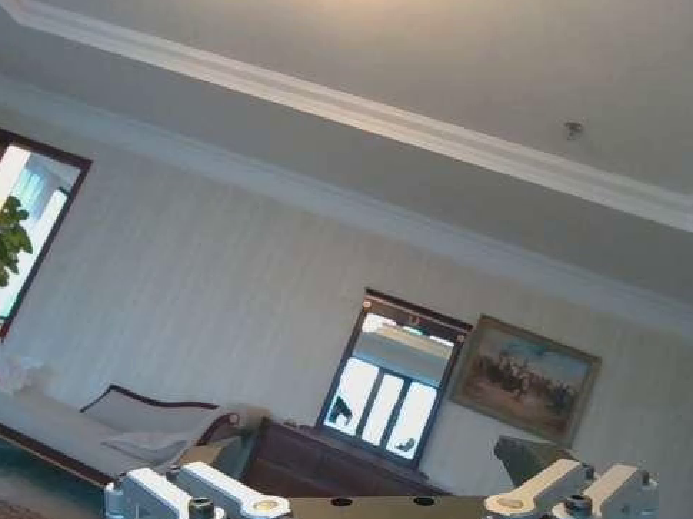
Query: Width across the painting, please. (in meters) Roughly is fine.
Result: 0.8
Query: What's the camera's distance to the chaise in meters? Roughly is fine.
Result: 3.1
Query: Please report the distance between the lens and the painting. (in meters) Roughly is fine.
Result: 3.6
